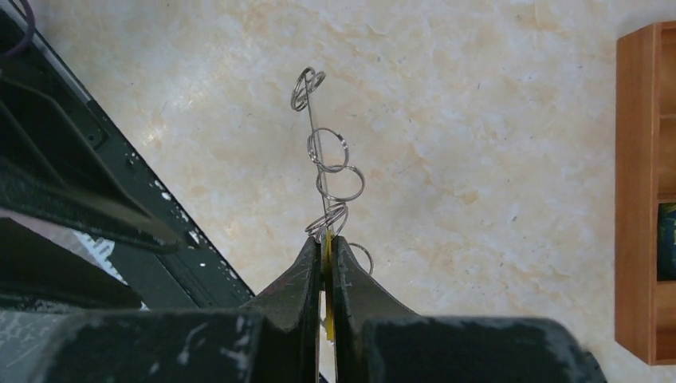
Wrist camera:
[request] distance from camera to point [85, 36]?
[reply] 40.7 centimeters.
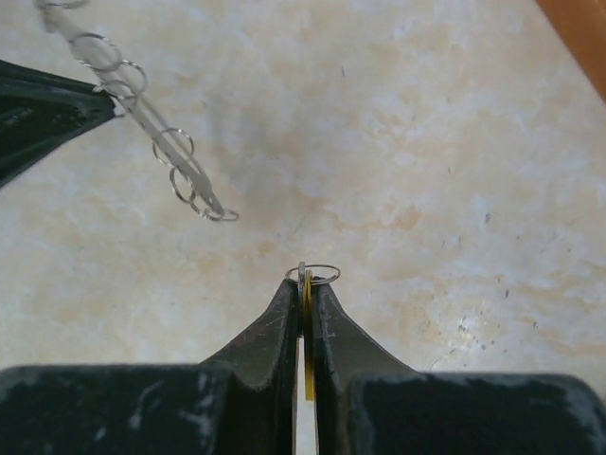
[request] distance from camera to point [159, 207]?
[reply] 34.4 centimeters.
